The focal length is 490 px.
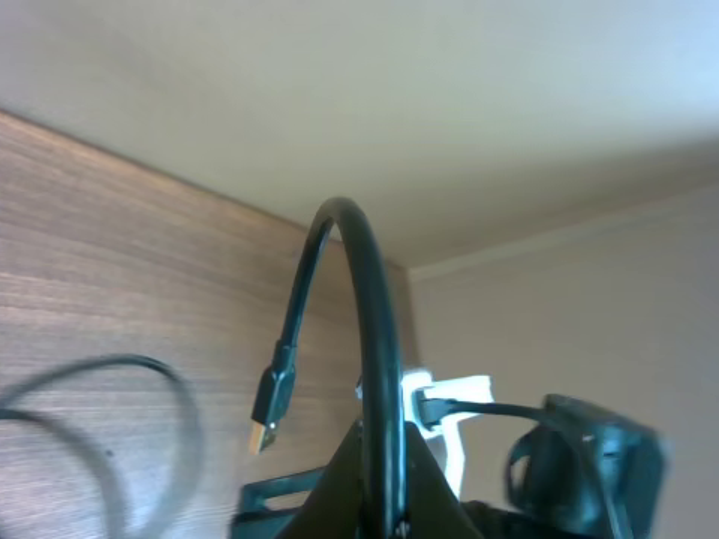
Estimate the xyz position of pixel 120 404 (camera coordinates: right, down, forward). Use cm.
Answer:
(-21.3, 12.1, 44.4)

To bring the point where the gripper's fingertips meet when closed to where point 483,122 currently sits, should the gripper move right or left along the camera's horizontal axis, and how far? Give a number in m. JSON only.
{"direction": "right", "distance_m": 0.131}

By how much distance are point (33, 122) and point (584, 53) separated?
0.51 meters

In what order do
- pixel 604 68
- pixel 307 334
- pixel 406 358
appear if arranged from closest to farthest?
1. pixel 604 68
2. pixel 307 334
3. pixel 406 358

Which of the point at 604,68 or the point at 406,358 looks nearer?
the point at 604,68

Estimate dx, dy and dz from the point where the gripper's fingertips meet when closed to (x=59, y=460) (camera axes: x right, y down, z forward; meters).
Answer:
(-0.241, 0.117, 0.298)

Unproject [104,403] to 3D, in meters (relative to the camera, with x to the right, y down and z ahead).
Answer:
(-0.222, 0.117, 0.434)

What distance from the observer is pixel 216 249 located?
58.8cm

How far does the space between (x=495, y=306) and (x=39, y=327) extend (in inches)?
27.71

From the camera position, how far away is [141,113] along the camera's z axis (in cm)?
45.5

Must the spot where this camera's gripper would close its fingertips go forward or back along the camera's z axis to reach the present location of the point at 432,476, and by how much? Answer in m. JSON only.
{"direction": "back", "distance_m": 0.027}

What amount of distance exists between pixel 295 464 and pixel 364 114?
422 mm

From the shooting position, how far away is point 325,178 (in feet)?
2.00

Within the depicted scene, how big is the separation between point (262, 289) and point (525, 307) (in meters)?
0.48

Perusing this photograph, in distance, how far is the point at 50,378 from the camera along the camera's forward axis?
15.91 inches

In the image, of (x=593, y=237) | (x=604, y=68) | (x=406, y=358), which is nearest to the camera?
(x=604, y=68)

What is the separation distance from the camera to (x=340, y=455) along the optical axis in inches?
2.97

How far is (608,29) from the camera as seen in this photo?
1.363 feet

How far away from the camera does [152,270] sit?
508mm

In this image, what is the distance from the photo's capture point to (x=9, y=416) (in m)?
0.38

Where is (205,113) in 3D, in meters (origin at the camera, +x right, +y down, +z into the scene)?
(-0.143, -0.147, 0.464)

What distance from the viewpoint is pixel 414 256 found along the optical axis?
931 millimetres

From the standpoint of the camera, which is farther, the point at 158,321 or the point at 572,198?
the point at 572,198

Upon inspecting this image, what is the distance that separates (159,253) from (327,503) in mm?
505

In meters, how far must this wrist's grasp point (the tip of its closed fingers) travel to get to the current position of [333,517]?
0.04

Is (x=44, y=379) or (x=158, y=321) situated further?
(x=158, y=321)

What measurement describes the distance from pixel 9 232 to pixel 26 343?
9.1 centimetres
